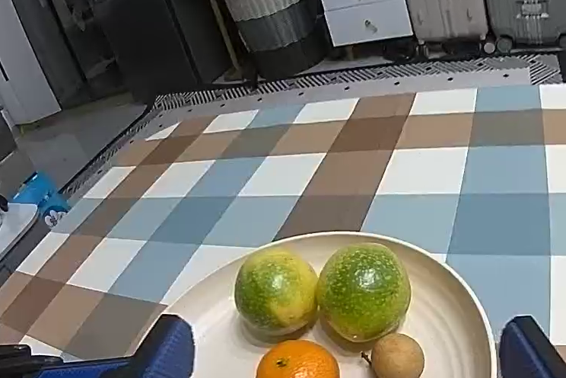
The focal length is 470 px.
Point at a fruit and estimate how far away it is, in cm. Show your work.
Position in the image: (364, 281)
Edges: (345, 247), (381, 335)
Size in pixels = √((381 − 345)² + (335 − 247)²) = 95 px
Actual size ≈ 5.0 cm
Distance from the camera = focal length × actual size / size in pixels = 470 × 5.0 / 95 = 24.7 cm
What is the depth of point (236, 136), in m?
0.539
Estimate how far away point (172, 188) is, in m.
0.474
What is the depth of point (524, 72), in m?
1.683
